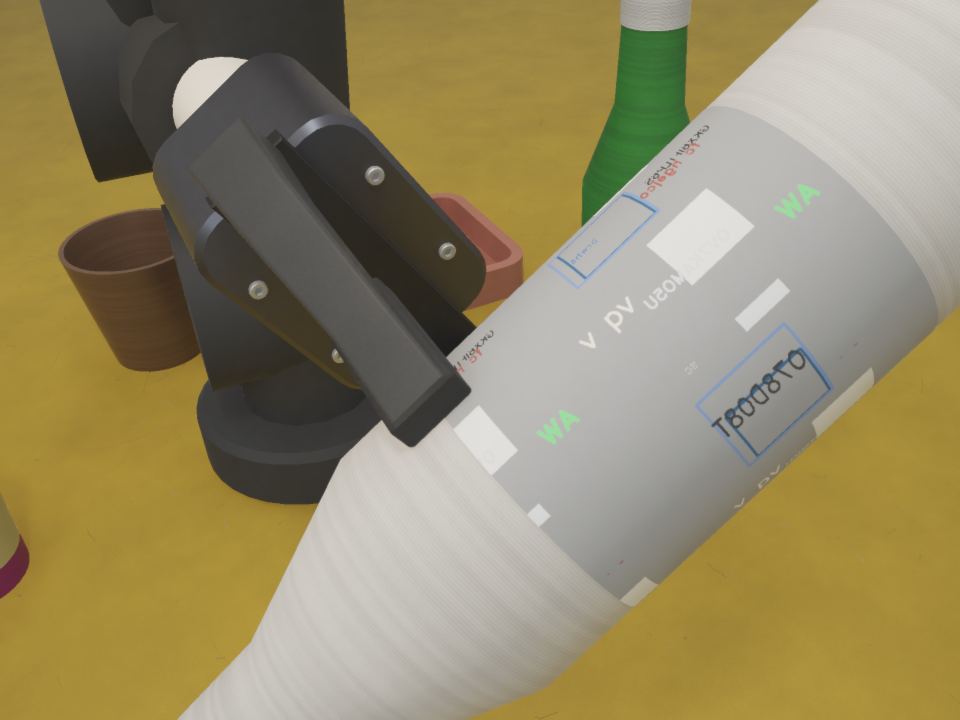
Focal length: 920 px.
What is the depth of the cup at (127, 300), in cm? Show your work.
Real span ≈ 10.2 cm
Endpoints: (105, 217), (147, 371)
Span in pixels = √((147 - 105)² + (371 - 217)²) = 160 px
Depth = focal length · real span / span in pixels = 920 · 10.2 / 160 = 58.6 cm
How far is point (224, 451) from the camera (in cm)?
46.2
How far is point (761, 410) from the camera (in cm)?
15.3
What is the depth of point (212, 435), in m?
0.47
